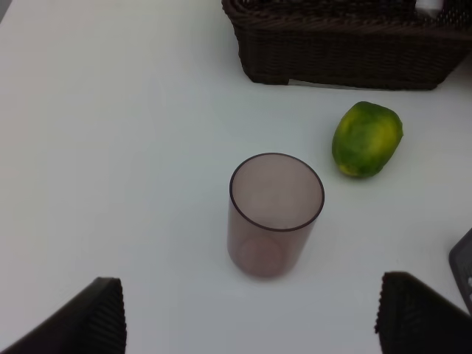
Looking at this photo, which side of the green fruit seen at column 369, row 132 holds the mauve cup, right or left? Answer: left
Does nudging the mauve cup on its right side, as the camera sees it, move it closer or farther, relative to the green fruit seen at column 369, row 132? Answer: farther
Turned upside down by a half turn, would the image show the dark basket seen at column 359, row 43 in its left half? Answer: yes
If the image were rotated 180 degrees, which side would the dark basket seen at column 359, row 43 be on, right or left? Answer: left
